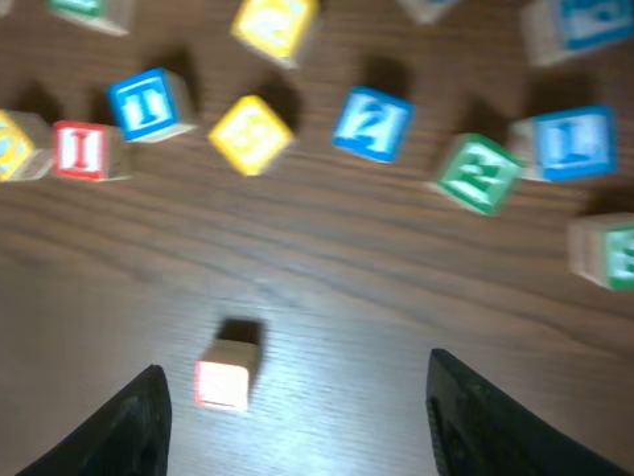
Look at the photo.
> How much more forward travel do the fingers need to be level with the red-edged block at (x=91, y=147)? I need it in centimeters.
Approximately 15.7 centimeters
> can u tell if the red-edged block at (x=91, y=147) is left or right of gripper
Left
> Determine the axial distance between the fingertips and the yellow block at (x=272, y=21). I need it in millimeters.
Approximately 157 millimeters
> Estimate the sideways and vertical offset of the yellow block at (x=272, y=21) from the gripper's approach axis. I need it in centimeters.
Left by 0.7 centimeters, up by 7.9 centimeters
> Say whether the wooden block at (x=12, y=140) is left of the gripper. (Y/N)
Y
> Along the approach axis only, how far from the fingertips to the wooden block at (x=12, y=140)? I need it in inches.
Approximately 6.4 inches
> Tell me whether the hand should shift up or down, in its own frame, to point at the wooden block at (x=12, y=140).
Up
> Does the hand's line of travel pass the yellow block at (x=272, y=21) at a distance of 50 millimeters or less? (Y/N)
N
